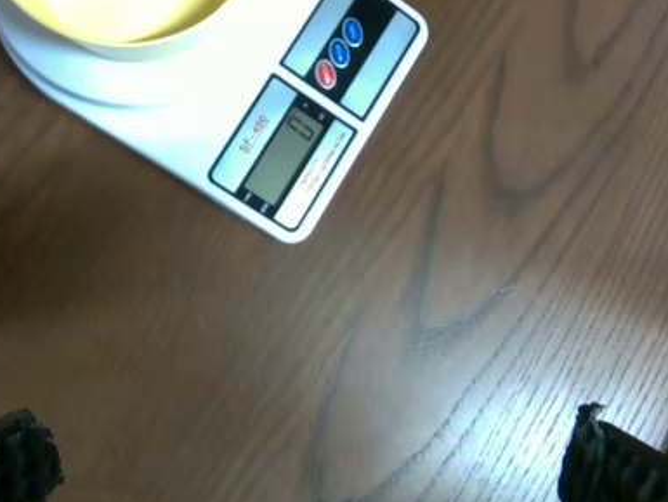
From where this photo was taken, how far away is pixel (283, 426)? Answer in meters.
Around 0.305 m
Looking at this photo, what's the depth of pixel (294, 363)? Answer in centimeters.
Around 30.9 cm
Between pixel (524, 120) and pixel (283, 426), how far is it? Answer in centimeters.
Around 22.6 cm
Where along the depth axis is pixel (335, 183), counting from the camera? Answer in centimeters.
Around 30.7 cm
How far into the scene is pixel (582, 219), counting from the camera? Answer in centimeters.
Around 34.0 cm
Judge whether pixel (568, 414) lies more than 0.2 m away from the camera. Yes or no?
Yes
